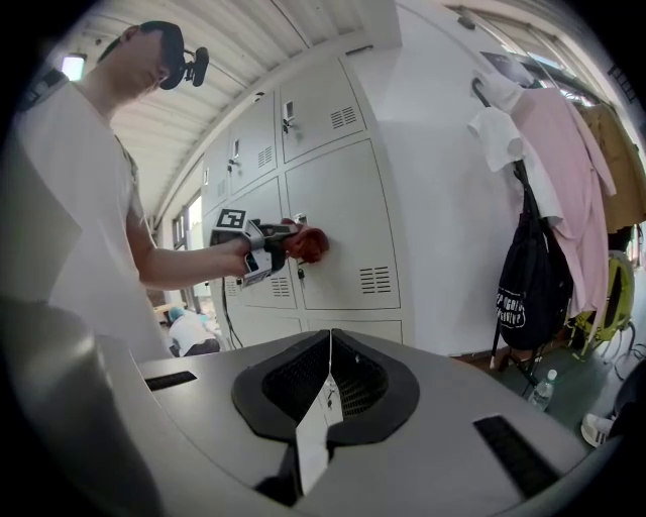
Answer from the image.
**Question:** How far away from the viewer does the surface at x=270, y=309 sit in inches? A rough figure will do. Reply in plain English.
**Answer:** Depth: 19 inches.

**Question:** How far away from the viewer does the surface at x=331, y=115 sit in inches? A rough figure will do. Reply in plain English.
**Answer:** Depth: 14 inches.

**Question:** How far away from the viewer does the surface at x=196, y=225 sit in inches? A rough figure will do. Reply in plain English.
**Answer:** Depth: 92 inches.

**Question:** How far away from the viewer does the surface at x=230, y=284 sit in inches? A rough figure will do. Reply in plain English.
**Answer:** Depth: 23 inches.

**Question:** How far away from the viewer does the surface at x=353, y=312 sit in inches? A rough figure will do. Reply in plain English.
**Answer:** Depth: 15 inches.

**Question:** How far away from the viewer does the surface at x=339, y=190 sit in inches? A rough figure will do. Reply in plain English.
**Answer:** Depth: 14 inches.

**Question:** Find the distance between the surface at x=222, y=270 and the camera. Report lengths in inches. A rough figure will do. Reply in plain English.
**Answer:** Approximately 10 inches.

**Question:** Distance from the surface at x=230, y=284 to the surface at x=222, y=270 in inches? A rough figure will do. Reply in plain English.
**Answer:** About 16 inches.

